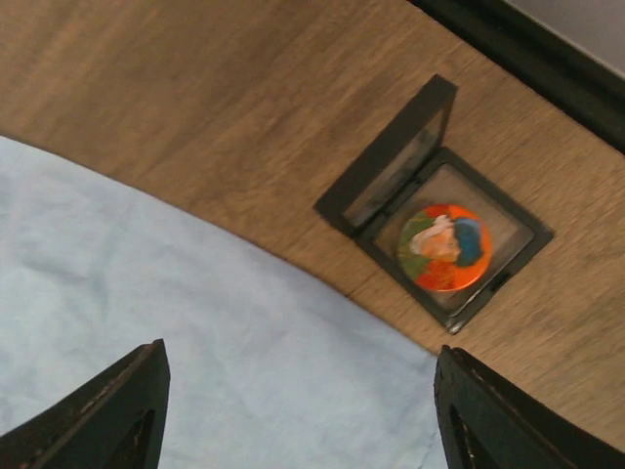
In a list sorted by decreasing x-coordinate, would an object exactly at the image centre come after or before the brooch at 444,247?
after
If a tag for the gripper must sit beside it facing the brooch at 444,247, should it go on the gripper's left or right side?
right
